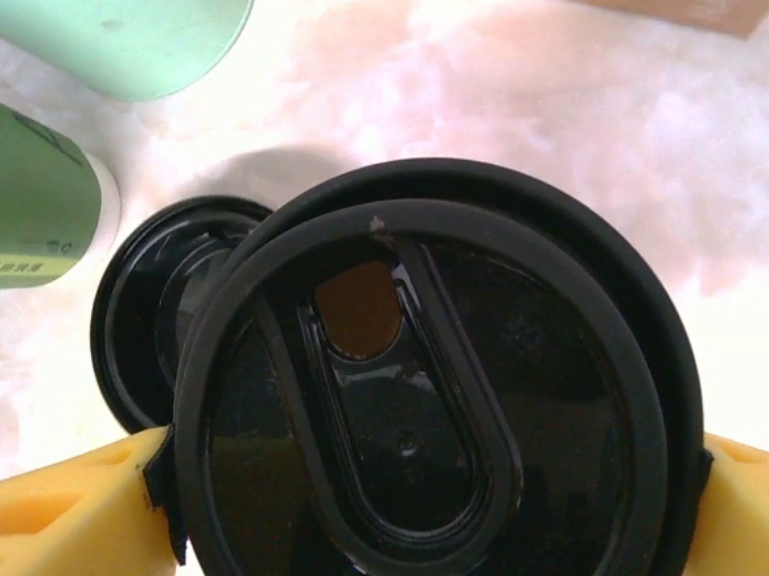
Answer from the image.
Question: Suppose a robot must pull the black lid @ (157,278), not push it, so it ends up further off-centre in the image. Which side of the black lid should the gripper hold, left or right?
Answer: Left.

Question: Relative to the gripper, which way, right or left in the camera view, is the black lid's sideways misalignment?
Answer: Left.

